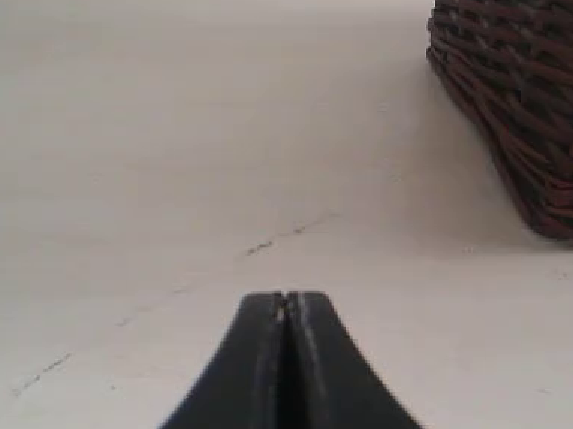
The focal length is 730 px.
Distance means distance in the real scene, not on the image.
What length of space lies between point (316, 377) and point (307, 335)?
0.011m

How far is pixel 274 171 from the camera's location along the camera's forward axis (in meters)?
0.438

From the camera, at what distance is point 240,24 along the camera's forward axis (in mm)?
596

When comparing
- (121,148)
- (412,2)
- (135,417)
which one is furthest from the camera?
(412,2)

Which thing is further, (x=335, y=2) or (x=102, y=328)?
(x=335, y=2)

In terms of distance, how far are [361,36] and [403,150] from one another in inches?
6.21

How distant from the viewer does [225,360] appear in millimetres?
94

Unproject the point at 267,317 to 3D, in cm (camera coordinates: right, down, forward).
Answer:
(-0.3, 1.5, 10.6)

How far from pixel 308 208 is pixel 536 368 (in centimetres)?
14.4

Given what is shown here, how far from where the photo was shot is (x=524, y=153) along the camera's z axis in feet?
1.328

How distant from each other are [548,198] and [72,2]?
451mm

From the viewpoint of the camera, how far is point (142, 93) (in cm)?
51.3

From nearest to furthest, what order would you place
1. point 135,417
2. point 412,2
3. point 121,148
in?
point 135,417 < point 121,148 < point 412,2

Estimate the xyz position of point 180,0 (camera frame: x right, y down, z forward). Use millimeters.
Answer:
(-94, -189, 636)

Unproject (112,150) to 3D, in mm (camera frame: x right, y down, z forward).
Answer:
(-109, -41, 460)

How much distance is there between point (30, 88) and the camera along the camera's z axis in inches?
20.59

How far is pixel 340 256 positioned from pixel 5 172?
0.700 ft

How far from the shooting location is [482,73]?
463 millimetres

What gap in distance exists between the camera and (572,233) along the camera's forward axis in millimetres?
382

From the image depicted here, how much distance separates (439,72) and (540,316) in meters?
0.231

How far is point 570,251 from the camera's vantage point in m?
0.379

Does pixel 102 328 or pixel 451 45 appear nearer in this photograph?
pixel 102 328

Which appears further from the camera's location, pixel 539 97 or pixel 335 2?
pixel 335 2
